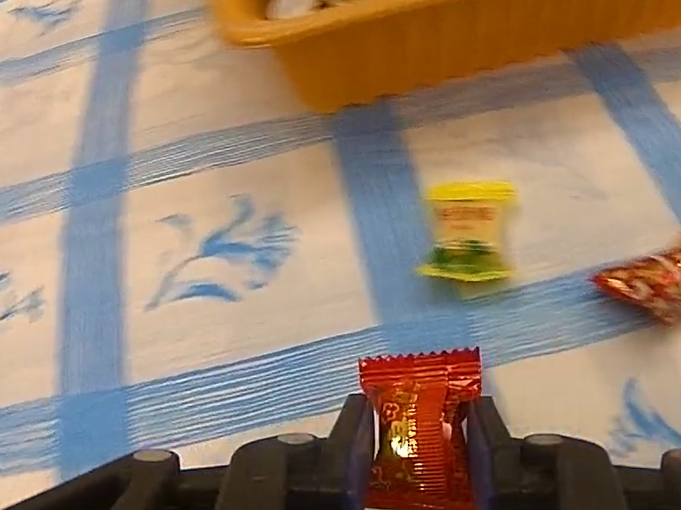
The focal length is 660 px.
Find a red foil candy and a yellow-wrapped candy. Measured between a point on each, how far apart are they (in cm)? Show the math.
Red foil candy: at (420, 438), depth: about 14.1 cm
Yellow-wrapped candy: at (470, 240), depth: about 22.1 cm
Difference in the image plane: about 4.8 cm
Depth difference = 22.1 - 14.1 = 8.0 cm
Distance = sqrt(difference in the image plane^2 + depth difference^2) = sqrt(4.8^2 + 8.0^2) = 9.3 cm
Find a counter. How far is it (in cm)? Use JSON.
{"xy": [25, 187], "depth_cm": 26.0}
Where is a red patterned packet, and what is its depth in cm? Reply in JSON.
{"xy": [669, 276], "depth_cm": 20.7}
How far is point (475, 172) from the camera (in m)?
0.255
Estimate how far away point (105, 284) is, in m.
0.228
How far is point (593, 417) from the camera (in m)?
0.195
